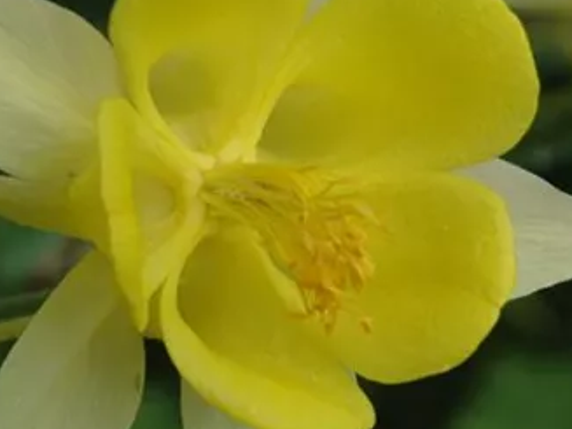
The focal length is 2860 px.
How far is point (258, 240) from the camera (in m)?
0.21
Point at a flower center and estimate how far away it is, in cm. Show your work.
Position in the image: (299, 228)
Endpoints: (221, 165), (364, 284)
Size in the image = sqrt((364 - 221)^2 + (284 - 165)^2) = 186 px
Real size ≈ 1.4 cm
Distance = focal length * real size / size in the image = 2860 * 1.4 / 186 = 21.5 cm
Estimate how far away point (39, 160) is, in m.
0.20
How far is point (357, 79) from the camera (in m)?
0.21
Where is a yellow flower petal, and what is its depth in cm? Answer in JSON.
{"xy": [41, 422], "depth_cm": 20.0}
